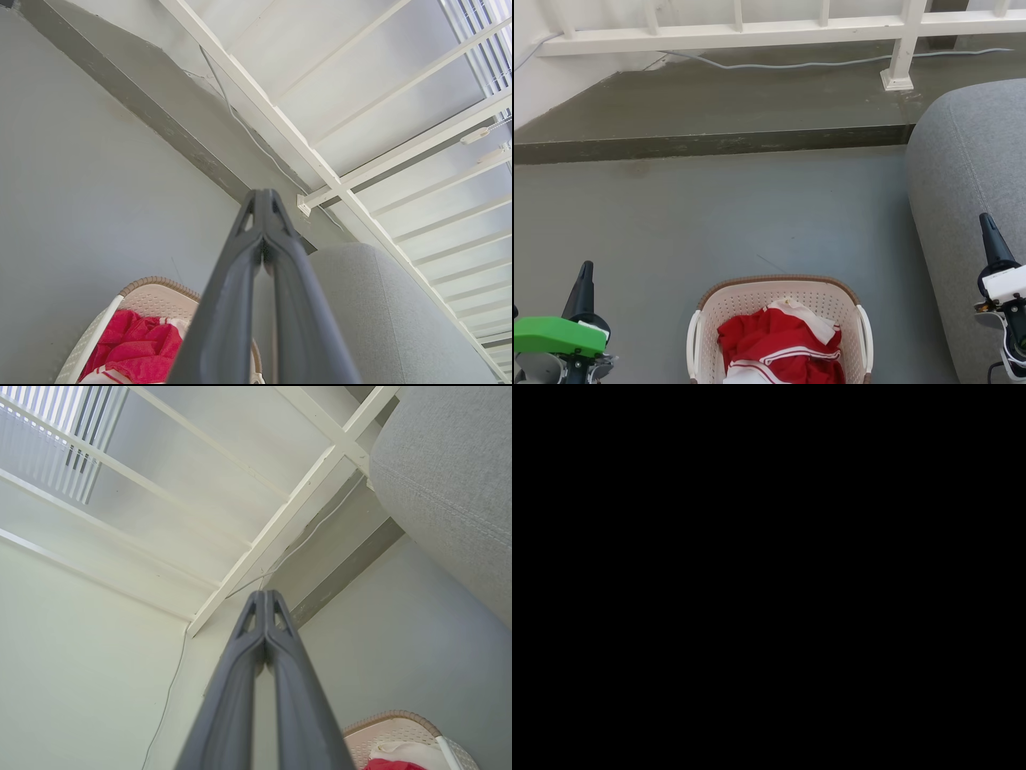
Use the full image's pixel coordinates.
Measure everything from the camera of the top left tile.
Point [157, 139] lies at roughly 0.711 meters from the camera.
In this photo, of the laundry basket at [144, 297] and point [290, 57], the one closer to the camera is the laundry basket at [144, 297].
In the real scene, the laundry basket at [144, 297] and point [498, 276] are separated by 1.490 meters, point to point.
